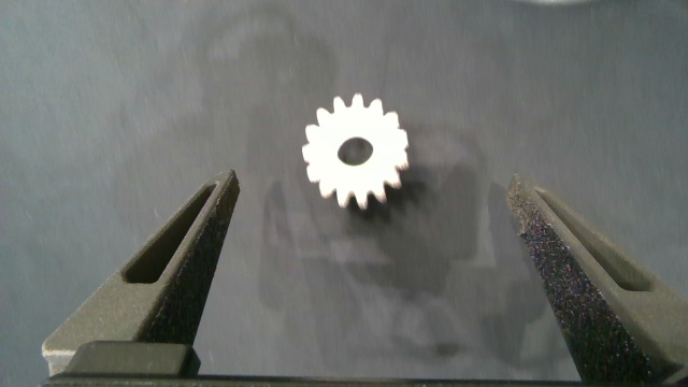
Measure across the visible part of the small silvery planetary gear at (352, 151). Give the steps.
Real size ≈ 4.2 cm
Edge pixels: (305, 159), (408, 143)
Apparent size = √((408 - 305)² + (159 - 143)²) = 104 px
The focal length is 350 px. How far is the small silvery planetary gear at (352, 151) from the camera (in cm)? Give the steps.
Depth = focal length · real size / apparent size = 350 · 4.2 / 104 = 14.1 cm
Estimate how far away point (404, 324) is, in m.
0.164
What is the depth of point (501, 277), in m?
0.159
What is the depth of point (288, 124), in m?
0.167
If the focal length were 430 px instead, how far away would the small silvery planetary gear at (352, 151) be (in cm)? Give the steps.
Depth = focal length · real size / apparent size = 430 · 4.2 / 104 = 17.4 cm
